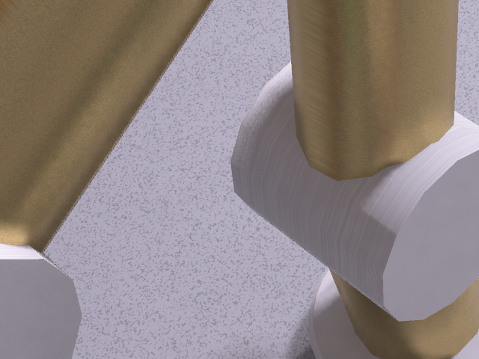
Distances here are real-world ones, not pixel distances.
The estimated distance from the spot at pixel (423,280) to the spot at pixel (259,32) is 15.0 inches.
In this image, the depth of the spot at pixel (349,203) is roughly 26.4 inches.
When the spot at pixel (434,298) and the spot at pixel (3,351) are compared by camera distance, the farther is the spot at pixel (434,298).
The spot at pixel (175,167) lies at roughly 38.6 inches from the camera.
The spot at pixel (259,32) sits 40.6 inches from the camera.
The estimated depth of the spot at pixel (425,321) from the camera is 30.1 inches.
The spot at pixel (423,280) appears at a camera distance of 27.2 inches.
